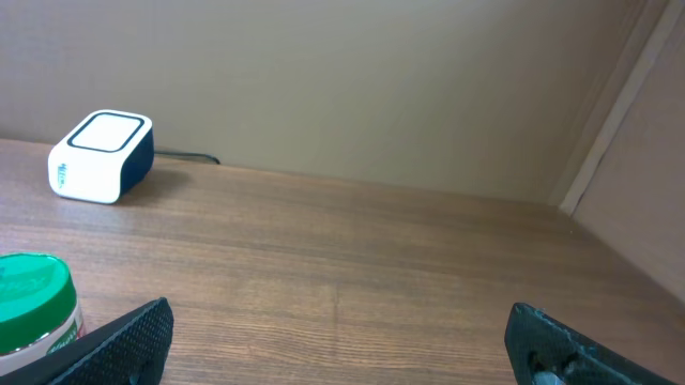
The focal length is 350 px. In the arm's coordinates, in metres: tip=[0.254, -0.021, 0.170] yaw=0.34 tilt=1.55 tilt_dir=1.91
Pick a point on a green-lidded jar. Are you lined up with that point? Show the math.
Green-lidded jar: at (41, 319)
Going straight down, the gripper lands: below the image
Gap right in the image ≈ -0.159 m
Gap up in the image ≈ 0.078 m
Image right, in the arm's axes = (cos(yaw), sin(yaw)) = (cos(0.34), sin(0.34)) = (0.943, 0.333)
Image up, in the arm's axes = (-sin(yaw), cos(yaw)) = (-0.333, 0.943)
Move = gap right × image right + gap up × image up = -0.159 × (0.943, 0.333) + 0.078 × (-0.333, 0.943) = (-0.176, 0.021) m
Goal = tip + move = (0.254, -0.021) + (-0.176, 0.021) = (0.078, 0.000) m
Length of the move = √((-0.176)² + 0.021²) = 0.177 m
Lined up (within 0.02 m)? 0.177 ≥ 0.02, so no
